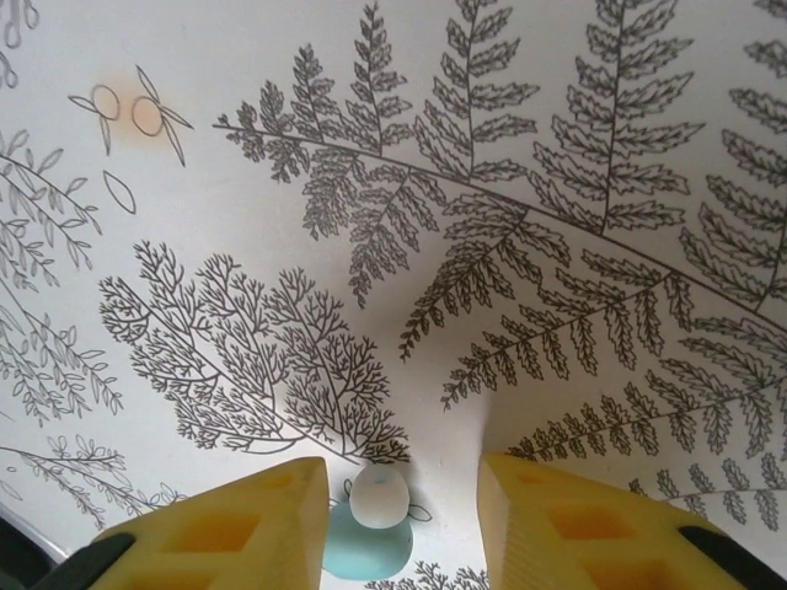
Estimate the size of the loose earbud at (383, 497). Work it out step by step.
True size ≈ 1.2 cm
Opposite edges: (349, 497), (408, 497)
Apparent size = 408 − 349 = 59 px
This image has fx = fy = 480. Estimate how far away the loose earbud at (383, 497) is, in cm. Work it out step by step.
Depth = focal length × true size ÷ apparent size = 480 × 1.2 ÷ 59 = 9.8 cm
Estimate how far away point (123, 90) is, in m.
0.086
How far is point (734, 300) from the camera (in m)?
0.070
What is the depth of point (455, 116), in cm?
7.2
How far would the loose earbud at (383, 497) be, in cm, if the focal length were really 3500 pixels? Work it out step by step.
Depth = focal length × true size ÷ apparent size = 3500 × 1.2 ÷ 59 = 71.2 cm
